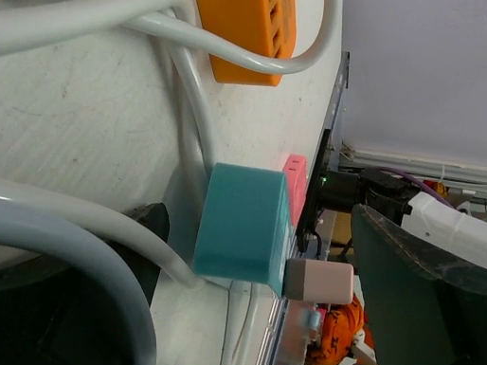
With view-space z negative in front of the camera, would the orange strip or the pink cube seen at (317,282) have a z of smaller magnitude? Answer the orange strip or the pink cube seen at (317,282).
The orange strip
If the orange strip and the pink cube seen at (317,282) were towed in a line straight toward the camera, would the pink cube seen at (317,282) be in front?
No
